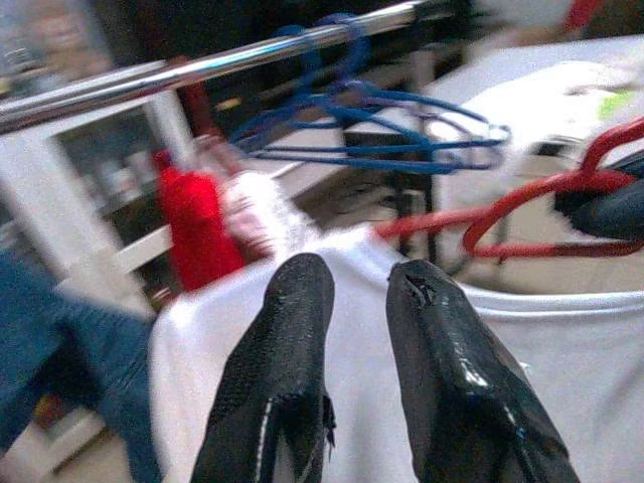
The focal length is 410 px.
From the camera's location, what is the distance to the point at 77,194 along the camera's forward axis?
87.0cm

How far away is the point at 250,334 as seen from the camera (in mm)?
70

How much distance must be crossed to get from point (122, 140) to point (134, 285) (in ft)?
1.13

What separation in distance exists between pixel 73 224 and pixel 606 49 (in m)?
1.21

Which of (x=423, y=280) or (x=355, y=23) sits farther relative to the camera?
(x=355, y=23)

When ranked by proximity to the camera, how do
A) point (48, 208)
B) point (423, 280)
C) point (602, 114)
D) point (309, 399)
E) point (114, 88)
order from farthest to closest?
1. point (48, 208)
2. point (602, 114)
3. point (114, 88)
4. point (423, 280)
5. point (309, 399)

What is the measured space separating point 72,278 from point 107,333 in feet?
2.01

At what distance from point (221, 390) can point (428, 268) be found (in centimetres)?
4.8

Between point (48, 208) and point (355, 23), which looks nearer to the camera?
point (355, 23)

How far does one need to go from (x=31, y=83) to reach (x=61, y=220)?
1.143 feet

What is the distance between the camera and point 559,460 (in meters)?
0.06

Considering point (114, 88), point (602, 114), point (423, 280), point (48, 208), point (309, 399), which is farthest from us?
point (48, 208)

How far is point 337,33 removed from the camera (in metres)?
0.42

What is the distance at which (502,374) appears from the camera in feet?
0.20

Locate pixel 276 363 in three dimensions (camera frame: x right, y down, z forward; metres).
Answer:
(-0.008, 0.018, 0.062)

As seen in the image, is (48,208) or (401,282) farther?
(48,208)

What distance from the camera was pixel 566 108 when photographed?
65.1 centimetres

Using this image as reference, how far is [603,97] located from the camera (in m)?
0.64

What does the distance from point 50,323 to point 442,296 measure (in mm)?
419

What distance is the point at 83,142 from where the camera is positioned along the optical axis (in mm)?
872

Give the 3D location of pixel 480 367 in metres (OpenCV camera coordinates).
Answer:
(0.023, 0.019, 0.061)

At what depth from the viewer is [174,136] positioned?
1.00 meters

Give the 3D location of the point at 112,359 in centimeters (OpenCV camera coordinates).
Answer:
(-20.8, 11.2, 39.0)
